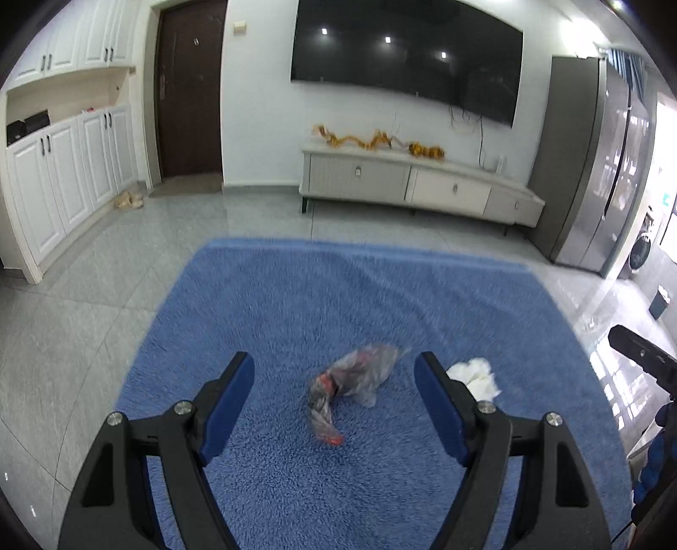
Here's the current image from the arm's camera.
### How far into the scene is the TV cabinet at (419,182), counting from the camera? No need to be exact.
Approximately 1440 mm.

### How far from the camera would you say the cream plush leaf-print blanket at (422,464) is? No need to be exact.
I can't answer that: there isn't a cream plush leaf-print blanket in the photo.

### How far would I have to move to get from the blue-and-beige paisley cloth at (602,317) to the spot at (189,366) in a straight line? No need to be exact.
I can't spot any blue-and-beige paisley cloth.

### Which is closer: the spot at (453,108), the white crumpled tissue?
That would be the white crumpled tissue.

### Who's closer to the camera, the spot at (362,210) or the blue rug at (339,296)?
Closer: the blue rug at (339,296)

